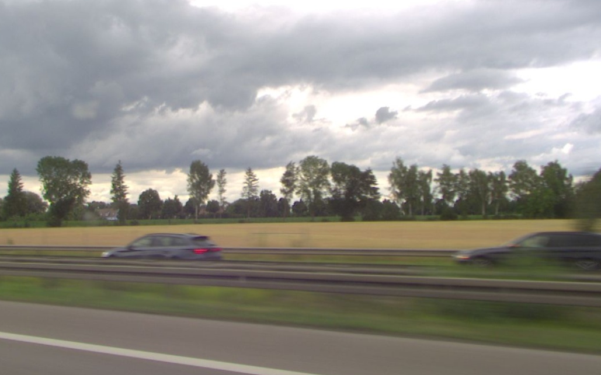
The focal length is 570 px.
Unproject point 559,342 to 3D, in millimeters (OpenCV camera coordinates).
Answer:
(3323, 1941, 7857)

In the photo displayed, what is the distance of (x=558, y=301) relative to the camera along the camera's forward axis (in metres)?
8.17

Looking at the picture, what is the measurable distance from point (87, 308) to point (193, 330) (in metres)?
3.24

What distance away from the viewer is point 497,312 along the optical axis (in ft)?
37.6

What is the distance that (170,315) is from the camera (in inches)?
393

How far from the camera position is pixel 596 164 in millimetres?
25109

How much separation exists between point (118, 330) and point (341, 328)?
341cm

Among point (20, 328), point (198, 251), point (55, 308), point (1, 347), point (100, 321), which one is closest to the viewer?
point (1, 347)

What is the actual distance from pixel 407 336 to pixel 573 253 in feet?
39.9

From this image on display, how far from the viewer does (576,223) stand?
2518 centimetres

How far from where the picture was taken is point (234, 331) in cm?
847

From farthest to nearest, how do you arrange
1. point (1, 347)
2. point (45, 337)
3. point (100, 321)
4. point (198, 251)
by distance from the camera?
point (198, 251) > point (100, 321) > point (45, 337) > point (1, 347)

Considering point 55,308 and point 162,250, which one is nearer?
point 55,308

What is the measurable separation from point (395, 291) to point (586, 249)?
38.8ft

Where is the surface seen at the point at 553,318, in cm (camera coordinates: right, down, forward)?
(468, 238, 1135)

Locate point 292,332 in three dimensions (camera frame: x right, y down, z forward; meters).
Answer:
(-0.13, 2.06, 8.41)

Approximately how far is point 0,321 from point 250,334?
432 cm

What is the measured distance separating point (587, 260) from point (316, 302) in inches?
375

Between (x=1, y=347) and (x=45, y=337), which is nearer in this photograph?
(x=1, y=347)

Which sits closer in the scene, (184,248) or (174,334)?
(174,334)

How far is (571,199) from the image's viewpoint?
25350 millimetres

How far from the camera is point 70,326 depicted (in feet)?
28.3

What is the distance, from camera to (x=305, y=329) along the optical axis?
28.9 ft
